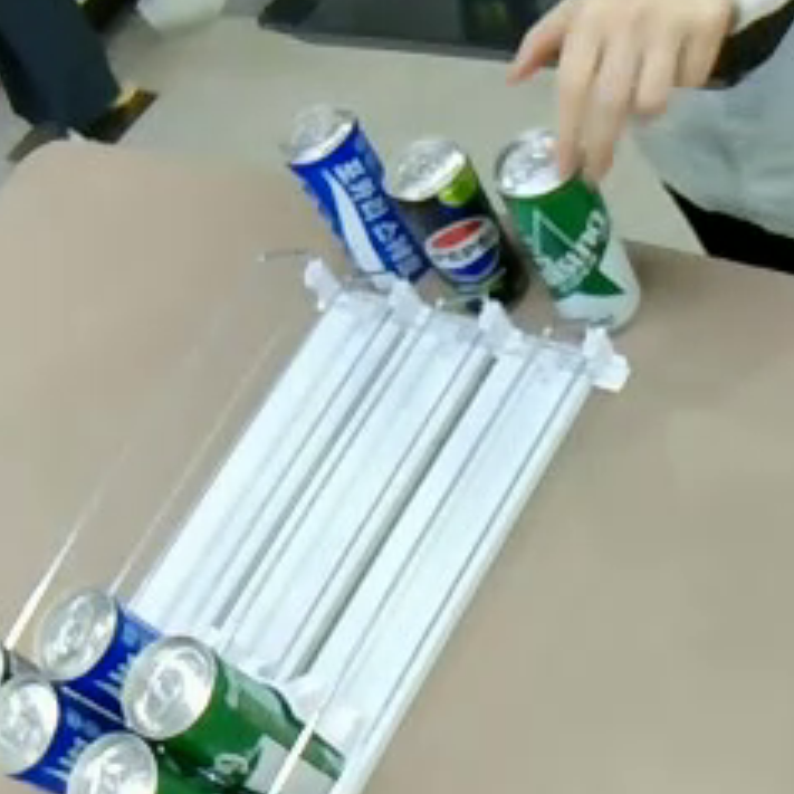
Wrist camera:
The picture puts the white three-lane rack at x=326, y=564 at a depth of 28.1 inches.
The true width of the green can at x=564, y=216 is 1.9 inches.
Relative to the camera, the green can at x=564, y=216 sits at a depth of 25.5 inches.
